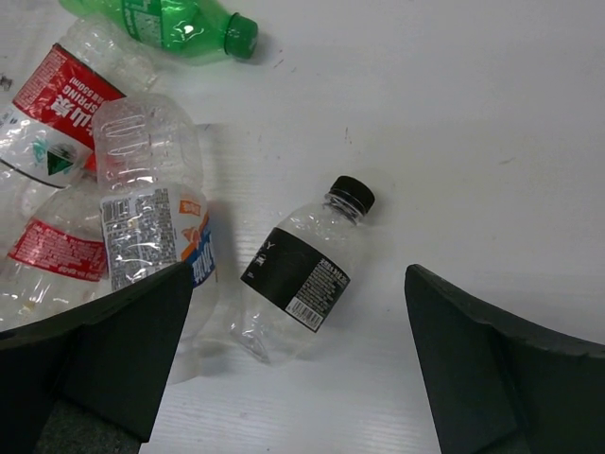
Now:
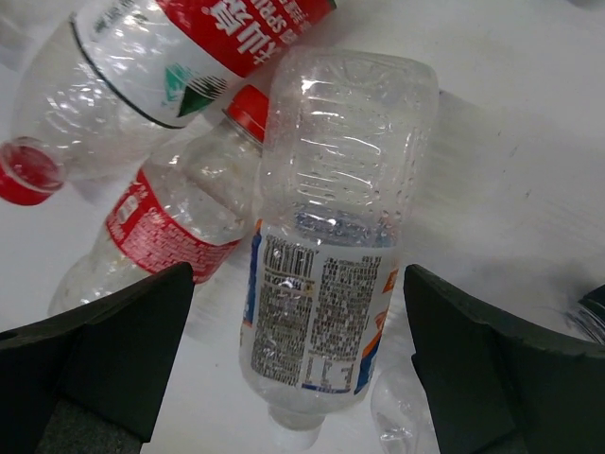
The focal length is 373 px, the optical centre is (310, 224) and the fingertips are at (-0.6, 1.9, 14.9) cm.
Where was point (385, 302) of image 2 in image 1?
[186, 222]
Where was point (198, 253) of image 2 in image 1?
[71, 248]
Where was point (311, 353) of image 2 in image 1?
[145, 266]
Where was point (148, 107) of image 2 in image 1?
[27, 168]
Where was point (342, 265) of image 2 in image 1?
[145, 199]
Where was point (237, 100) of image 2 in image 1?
[88, 161]
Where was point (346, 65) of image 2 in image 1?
[119, 106]
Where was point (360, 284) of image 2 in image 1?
[159, 207]
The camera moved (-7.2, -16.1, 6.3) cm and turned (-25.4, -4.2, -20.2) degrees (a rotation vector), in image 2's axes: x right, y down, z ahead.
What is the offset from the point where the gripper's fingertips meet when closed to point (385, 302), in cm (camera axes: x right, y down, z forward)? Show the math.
In image 1: (186, 222)
Lens distortion: small
Without the rotation = (186, 222) rotated by (25.4, 4.2, 20.2) degrees = (242, 5)
Disparity in y = 5 - 302 = -297 px
Pixels from centre = 5 - 224 = -219 px
Depth = (focal length · move down - pixels from centre · move ahead) / disparity = (373 · (-16.1) - (-219) · 6.3) / (-297) = (-6005.3 - (-1379.7)) / (-297) = -4625.6 / (-297) = 15.6 cm
Right of the camera = (x - centre x) · depth / focal length = (385 - 310) · 15.6 / 373 = 3.1 cm
Down from the camera = (y - centre y) · depth / focal length = (302 - 224) · 15.6 / 373 = 3.3 cm
Offset = (right, down, depth) - fingertips = (3.1, 3.3, 15.6) - (-0.6, 1.9, 14.9) = (3.7, 1.4, 0.7) cm
Would the fingertips close on that exact spot? maybe
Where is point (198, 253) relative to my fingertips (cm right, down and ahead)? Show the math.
In image 1: (71, 248)
Lens distortion: small
Without the rotation = (71, 248) rotated by (25.4, 4.2, 20.2) degrees = (118, -8)
Disparity in y = -8 - 253 = -261 px
Pixels from centre = -8 - 224 = -232 px
Depth = (focal length · move down - pixels from centre · move ahead) / disparity = (373 · (-16.1) - (-232) · 6.3) / (-261) = (-6005.3 - (-1461.6)) / (-261) = -4543.7 / (-261) = 17.4 cm
Right of the camera = (x - centre x) · depth / focal length = (198 - 310) · 17.4 / 373 = -5.2 cm
Down from the camera = (y - centre y) · depth / focal length = (253 - 224) · 17.4 / 373 = 1.4 cm
Offset = (right, down, depth) - fingertips = (-5.2, 1.4, 17.4) - (-0.6, 1.9, 14.9) = (-4.6, -0.5, 2.5) cm
Would the fingertips close on that exact spot? no
